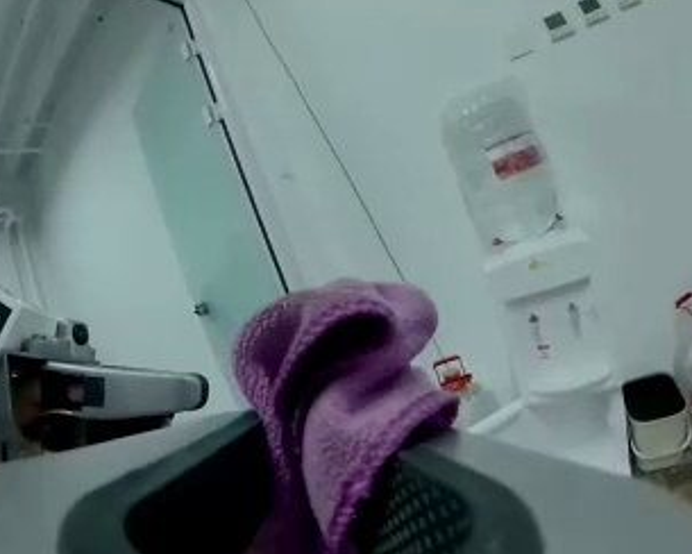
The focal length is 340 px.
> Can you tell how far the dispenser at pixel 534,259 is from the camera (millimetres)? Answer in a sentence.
The image puts the dispenser at pixel 534,259 at a depth of 845 millimeters.
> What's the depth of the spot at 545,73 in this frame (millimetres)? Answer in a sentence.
The scene depth at the spot at 545,73 is 887 millimeters.
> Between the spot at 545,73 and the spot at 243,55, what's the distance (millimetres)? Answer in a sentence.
The straight-line distance between the spot at 545,73 and the spot at 243,55 is 1219 millimeters.
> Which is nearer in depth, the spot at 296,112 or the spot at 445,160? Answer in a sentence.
Of the spot at 296,112 and the spot at 445,160, the one in front from the camera's view is the spot at 445,160.
